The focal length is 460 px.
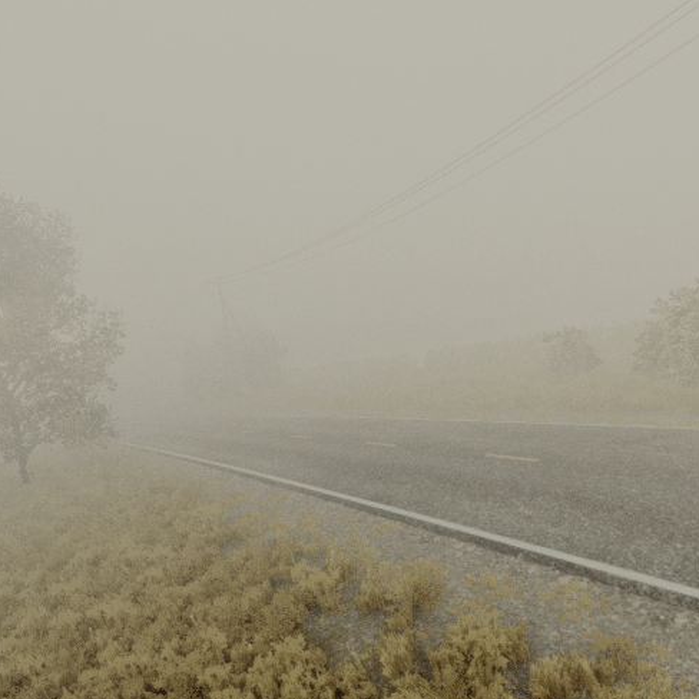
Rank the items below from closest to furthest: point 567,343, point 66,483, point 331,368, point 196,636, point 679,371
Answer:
point 196,636 → point 679,371 → point 66,483 → point 567,343 → point 331,368

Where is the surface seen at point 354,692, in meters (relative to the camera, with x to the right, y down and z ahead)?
(0.05, 4.26, 5.34)

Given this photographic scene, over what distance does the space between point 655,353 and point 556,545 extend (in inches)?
532

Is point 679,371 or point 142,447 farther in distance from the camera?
point 142,447

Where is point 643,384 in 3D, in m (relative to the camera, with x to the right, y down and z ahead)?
(10.98, 1.47, 18.17)

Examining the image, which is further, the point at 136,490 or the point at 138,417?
the point at 138,417

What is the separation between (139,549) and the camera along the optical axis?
10.7m

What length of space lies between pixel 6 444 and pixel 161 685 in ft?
70.2

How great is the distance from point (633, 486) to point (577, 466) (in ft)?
5.06

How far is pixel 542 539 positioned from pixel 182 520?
915 cm

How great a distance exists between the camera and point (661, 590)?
20.5 feet

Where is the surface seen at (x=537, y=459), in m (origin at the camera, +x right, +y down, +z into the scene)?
(4.64, 2.81, 11.65)

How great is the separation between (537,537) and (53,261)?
24283 mm

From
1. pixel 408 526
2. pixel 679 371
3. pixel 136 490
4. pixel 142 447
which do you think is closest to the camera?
pixel 408 526

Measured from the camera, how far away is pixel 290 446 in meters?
18.4

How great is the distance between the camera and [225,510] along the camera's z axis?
12829 mm

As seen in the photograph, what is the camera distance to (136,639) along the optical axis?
278 inches

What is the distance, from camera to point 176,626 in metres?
7.29

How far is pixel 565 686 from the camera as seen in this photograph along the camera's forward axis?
481cm

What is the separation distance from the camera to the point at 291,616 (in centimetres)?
666

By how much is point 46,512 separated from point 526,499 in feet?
52.8

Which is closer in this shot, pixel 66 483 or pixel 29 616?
pixel 29 616
